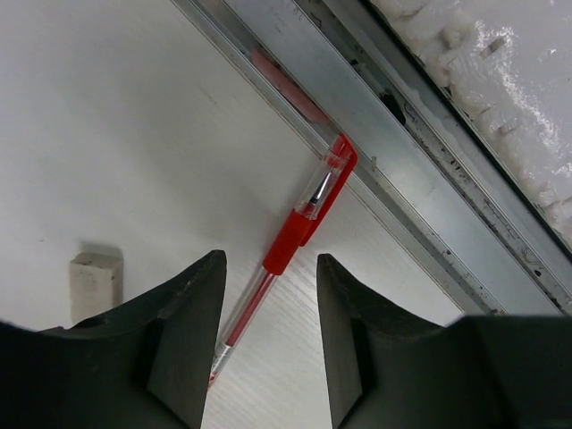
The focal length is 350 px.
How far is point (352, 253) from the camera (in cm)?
15.7
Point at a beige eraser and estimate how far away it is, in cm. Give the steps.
Position in the image: (96, 282)
Edges: (69, 287), (122, 287)
Size in the image = 122 − 69 = 53 px
True size ≈ 2.3 cm
Depth = focal length × true size ÷ size in the image = 350 × 2.3 ÷ 53 = 15.2 cm
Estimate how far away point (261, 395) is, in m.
0.19
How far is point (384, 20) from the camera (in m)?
0.13
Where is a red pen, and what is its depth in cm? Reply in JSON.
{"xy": [288, 243], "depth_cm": 14.9}
